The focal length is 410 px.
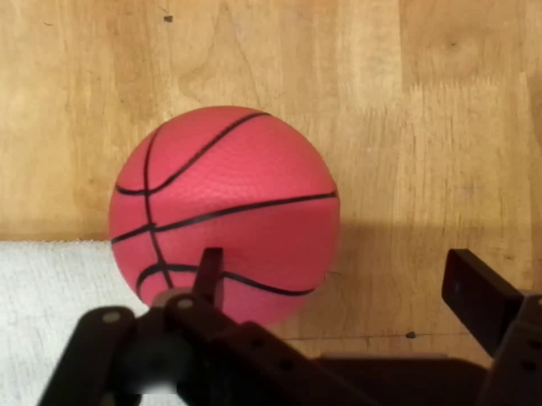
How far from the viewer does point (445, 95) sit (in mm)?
269

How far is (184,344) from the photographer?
0.108 metres

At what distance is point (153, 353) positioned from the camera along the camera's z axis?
0.362 feet

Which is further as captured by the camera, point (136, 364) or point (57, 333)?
point (57, 333)

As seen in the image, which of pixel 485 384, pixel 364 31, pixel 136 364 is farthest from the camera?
pixel 364 31

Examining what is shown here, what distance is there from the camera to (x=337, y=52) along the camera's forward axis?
27.1cm

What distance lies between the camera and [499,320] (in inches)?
5.04

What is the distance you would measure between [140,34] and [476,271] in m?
0.249

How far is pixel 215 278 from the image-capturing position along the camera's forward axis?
131mm

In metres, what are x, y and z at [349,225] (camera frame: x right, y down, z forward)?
(0.052, 0.015, 0.277)

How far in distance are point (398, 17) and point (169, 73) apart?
0.504 ft

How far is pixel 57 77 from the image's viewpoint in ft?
0.926

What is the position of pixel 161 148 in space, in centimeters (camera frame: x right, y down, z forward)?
(-4.7, -2.4, 17.6)

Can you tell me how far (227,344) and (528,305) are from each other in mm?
86

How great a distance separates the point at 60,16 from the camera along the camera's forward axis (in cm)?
28.0

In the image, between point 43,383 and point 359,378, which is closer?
point 359,378

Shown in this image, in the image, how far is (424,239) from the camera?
0.275m

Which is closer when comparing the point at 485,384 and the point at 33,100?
the point at 485,384

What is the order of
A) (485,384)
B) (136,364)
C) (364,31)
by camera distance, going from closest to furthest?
(485,384) → (136,364) → (364,31)

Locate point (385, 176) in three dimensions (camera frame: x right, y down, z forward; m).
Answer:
(0.075, -0.017, 0.274)

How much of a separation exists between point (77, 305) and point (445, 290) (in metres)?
0.235

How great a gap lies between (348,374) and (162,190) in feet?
0.354
